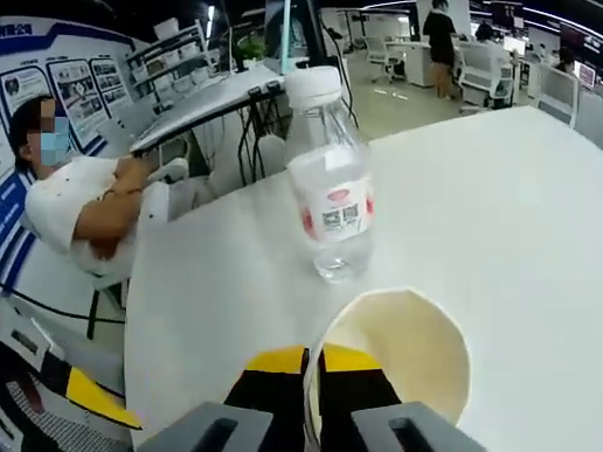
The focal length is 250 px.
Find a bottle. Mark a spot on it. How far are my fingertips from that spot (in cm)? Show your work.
Where the fingertips would meet: pixel (326, 335), depth ≈ 12.8 cm
Bottle: pixel (324, 153), depth ≈ 13.5 cm
Forward = object depth - fingertip depth = 13.5 - 12.8 = 0.7 cm
Right of the fingertips ≈ -0.1 cm
Down from the fingertips ≈ -10.1 cm
Straight-line distance = √(forward² + right² + down²) = √(0.7² + (-0.1)² + (-10.1)²) = 10.1 cm
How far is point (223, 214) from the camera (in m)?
0.336
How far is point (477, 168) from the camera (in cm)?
30.5
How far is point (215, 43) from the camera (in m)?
3.023
